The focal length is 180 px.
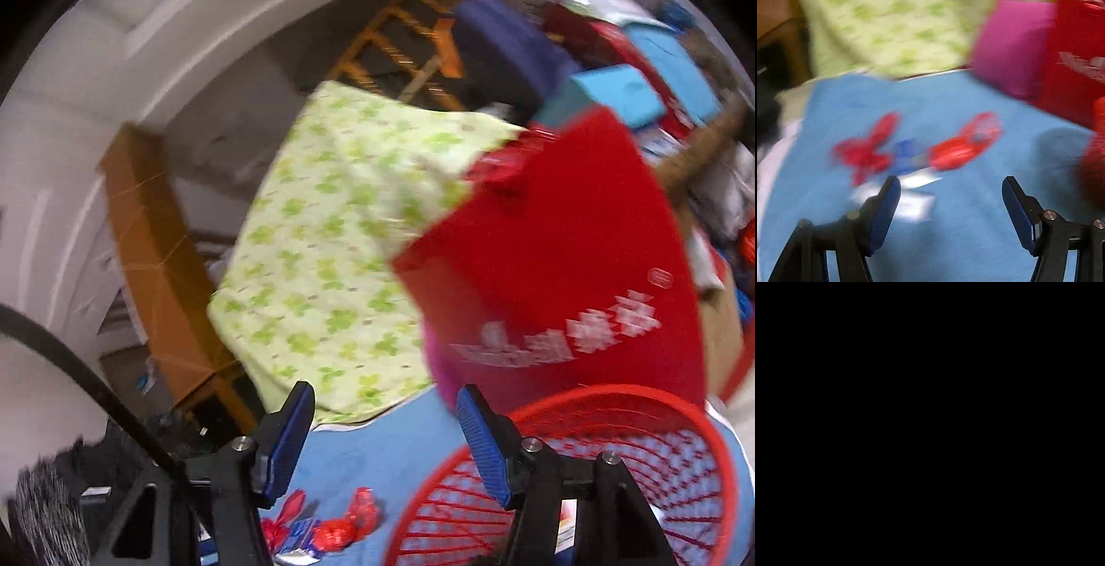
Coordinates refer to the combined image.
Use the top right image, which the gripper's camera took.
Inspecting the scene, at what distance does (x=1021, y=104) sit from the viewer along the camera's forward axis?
0.502 m

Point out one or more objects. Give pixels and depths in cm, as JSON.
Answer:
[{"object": "blue cloth", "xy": [950, 240], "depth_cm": 24.1}]

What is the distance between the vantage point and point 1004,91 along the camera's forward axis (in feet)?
1.852

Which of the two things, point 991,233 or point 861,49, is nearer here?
point 991,233

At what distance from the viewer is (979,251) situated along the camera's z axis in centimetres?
21.9

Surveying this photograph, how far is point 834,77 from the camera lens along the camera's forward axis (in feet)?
2.213

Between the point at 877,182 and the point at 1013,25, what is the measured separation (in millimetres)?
608

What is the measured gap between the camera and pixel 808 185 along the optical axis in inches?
13.68

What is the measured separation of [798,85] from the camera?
2.626 feet

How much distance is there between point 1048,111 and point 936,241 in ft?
1.487

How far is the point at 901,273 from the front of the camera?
0.209 meters

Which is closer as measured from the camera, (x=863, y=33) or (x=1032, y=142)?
(x=1032, y=142)

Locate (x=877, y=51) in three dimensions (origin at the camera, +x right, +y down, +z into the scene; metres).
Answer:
(-0.277, -0.438, 0.801)

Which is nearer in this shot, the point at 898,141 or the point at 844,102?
the point at 898,141

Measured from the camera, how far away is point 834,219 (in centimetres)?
28.5

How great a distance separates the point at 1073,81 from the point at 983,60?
0.357m

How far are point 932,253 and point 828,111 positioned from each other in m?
0.575

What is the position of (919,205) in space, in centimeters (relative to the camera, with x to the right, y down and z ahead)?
(-2.0, 10.1, 27.4)
